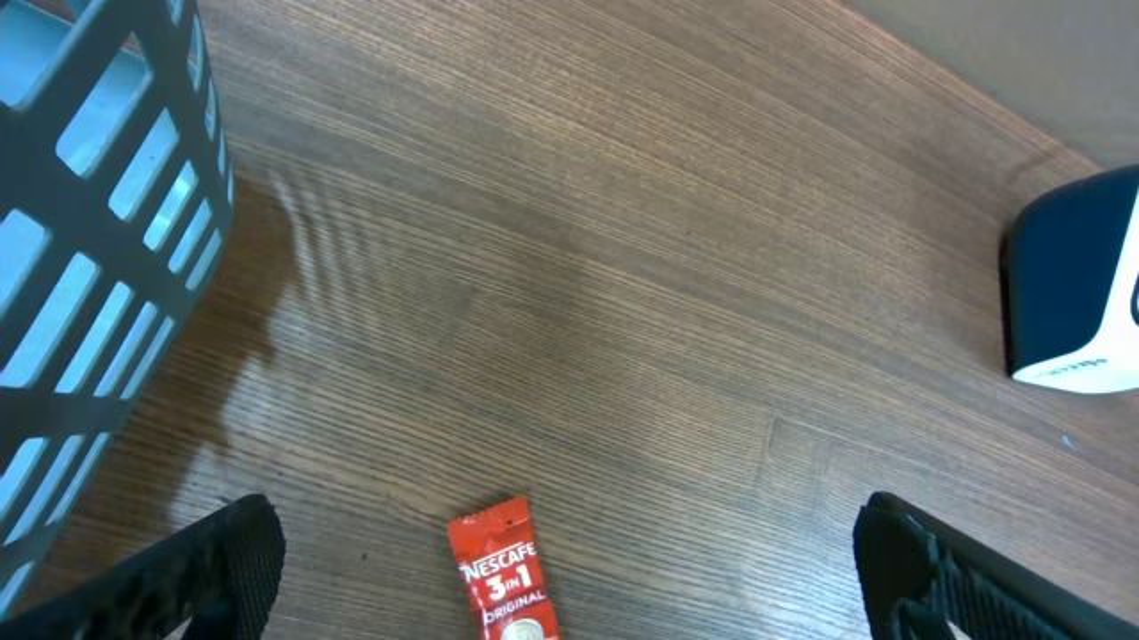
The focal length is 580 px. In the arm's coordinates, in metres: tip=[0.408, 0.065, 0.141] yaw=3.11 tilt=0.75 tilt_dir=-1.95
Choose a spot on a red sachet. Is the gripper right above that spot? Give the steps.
Red sachet: pixel (492, 534)
Going straight down, the gripper lands at: (454, 486)
Gap right in the picture: about 0.016 m
Gap up in the picture: about -0.019 m
Picture right, in the arm's axes = (cos(yaw), sin(yaw)) = (cos(3.11), sin(3.11)) = (-1.000, 0.032)
Picture up, in the arm's axes = (-sin(yaw), cos(yaw)) = (-0.032, -1.000)
Move = gap right * picture right + gap up * picture up = 0.016 * (-1.000, 0.032) + (-0.019) * (-0.032, -1.000) = (-0.015, 0.020) m
New position = tip + move = (0.408, 0.065) + (-0.015, 0.020) = (0.393, 0.085) m
Length of the move = sqrt((-0.015)^2 + 0.020^2) = 0.025 m
Lined up (within 0.02 m)? 0.025 >= 0.02, so no
